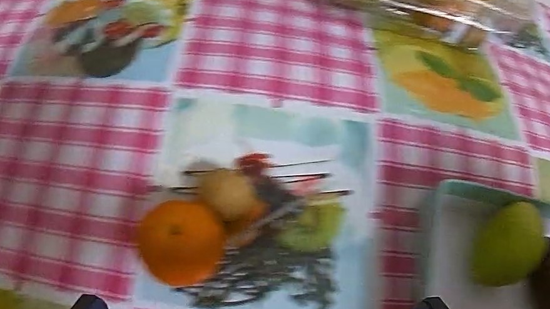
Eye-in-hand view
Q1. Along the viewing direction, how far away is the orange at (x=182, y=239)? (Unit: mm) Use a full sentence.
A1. Along the camera's viewing axis, the orange at (x=182, y=239) is 155 millimetres out.

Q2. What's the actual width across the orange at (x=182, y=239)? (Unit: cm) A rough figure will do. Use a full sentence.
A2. The breadth of the orange at (x=182, y=239) is about 4 centimetres.

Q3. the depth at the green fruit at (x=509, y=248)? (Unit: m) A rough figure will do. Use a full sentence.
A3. Seen from the camera, the green fruit at (x=509, y=248) lies at a depth of 0.16 metres.

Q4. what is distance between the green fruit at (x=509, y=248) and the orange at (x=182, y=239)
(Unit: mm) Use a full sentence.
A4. The distance of the green fruit at (x=509, y=248) from the orange at (x=182, y=239) is about 160 millimetres.

